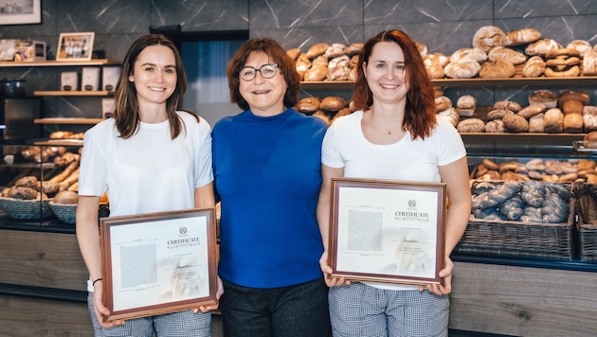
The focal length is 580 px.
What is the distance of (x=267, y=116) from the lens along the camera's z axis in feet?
6.26

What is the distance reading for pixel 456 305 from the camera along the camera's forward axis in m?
2.22

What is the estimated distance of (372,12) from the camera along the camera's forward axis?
5.45m

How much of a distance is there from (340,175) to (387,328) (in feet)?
1.60

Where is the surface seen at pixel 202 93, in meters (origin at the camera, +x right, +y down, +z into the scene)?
(-1.06, -0.83, 6.45)

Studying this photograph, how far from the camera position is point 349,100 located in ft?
18.1

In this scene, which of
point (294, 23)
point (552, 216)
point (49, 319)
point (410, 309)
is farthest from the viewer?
point (294, 23)

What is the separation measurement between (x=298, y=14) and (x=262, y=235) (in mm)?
4243

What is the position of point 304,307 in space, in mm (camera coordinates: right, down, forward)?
(19, 438, 1838)

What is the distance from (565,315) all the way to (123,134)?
1656 millimetres

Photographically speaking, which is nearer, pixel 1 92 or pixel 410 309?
pixel 410 309

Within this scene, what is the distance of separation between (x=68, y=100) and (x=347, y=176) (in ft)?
18.5

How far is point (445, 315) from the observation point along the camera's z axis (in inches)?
68.7

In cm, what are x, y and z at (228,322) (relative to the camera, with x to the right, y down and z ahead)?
(-22, 49, 187)

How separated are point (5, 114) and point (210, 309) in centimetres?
553

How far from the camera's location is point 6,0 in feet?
22.2

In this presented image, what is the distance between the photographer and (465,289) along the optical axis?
86.9 inches

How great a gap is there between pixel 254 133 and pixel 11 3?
6.10 m

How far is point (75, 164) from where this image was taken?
2971 mm

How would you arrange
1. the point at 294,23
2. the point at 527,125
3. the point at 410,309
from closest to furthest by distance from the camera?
the point at 410,309 → the point at 527,125 → the point at 294,23

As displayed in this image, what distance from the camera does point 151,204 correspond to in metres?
1.76

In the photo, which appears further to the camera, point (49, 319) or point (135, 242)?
point (49, 319)

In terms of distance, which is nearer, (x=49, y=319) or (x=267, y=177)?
(x=267, y=177)
